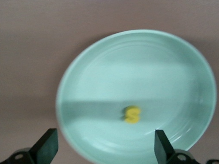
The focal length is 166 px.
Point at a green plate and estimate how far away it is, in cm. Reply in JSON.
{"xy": [88, 55], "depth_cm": 18.6}
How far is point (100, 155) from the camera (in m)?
0.241
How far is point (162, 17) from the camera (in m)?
0.198
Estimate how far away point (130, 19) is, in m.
0.197
